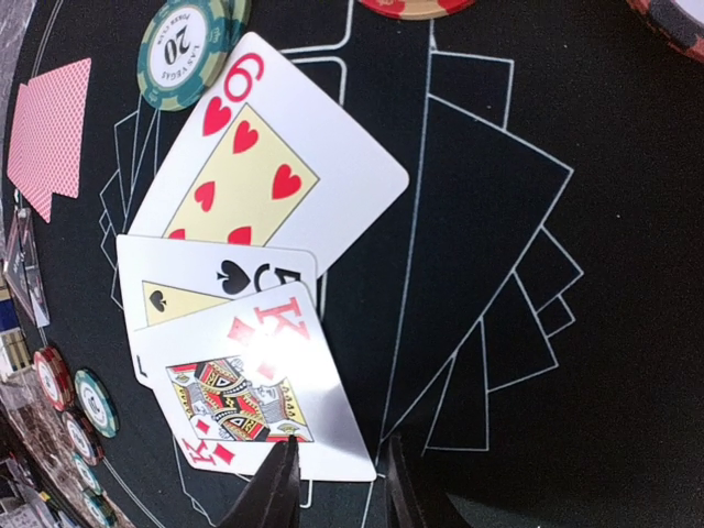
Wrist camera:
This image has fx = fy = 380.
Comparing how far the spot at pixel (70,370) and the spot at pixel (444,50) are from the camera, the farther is the spot at pixel (70,370).
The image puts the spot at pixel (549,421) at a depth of 7.5 centimetres.
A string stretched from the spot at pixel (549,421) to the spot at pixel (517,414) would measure 0.8 centimetres.
